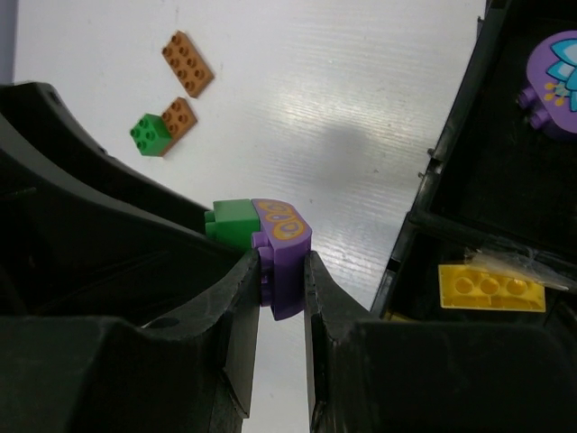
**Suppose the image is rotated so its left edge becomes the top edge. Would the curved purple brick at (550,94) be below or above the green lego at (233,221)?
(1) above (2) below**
(2) below

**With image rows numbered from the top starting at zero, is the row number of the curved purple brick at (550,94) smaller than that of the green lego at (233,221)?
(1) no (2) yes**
(2) yes

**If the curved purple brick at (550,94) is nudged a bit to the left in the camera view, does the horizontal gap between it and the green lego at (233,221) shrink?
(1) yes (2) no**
(1) yes

